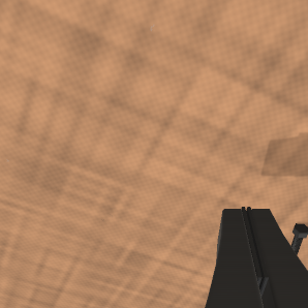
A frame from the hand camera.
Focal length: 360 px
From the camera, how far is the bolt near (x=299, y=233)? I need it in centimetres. 15.4 cm
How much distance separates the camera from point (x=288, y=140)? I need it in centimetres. 13.4 cm
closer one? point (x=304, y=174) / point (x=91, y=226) point (x=304, y=174)
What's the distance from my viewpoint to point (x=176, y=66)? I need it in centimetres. 11.9 cm
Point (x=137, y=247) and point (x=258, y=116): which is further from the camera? point (x=137, y=247)
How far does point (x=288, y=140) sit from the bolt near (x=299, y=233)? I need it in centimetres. 4.7 cm
